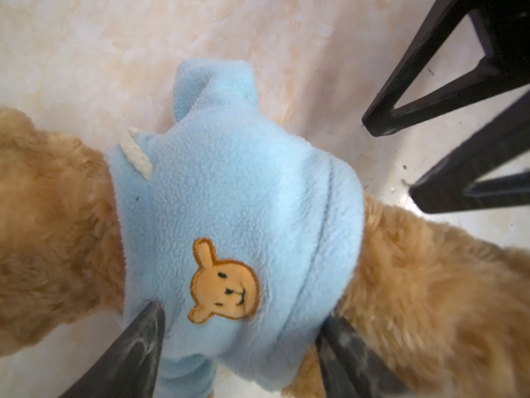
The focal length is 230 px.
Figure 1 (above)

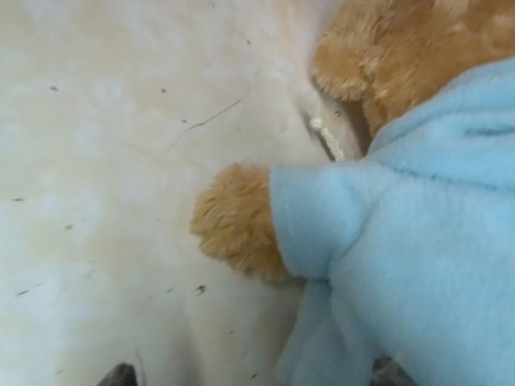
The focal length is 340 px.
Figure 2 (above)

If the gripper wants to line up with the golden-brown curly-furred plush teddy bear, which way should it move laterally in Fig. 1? left
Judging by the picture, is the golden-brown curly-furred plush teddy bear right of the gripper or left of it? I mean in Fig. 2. right
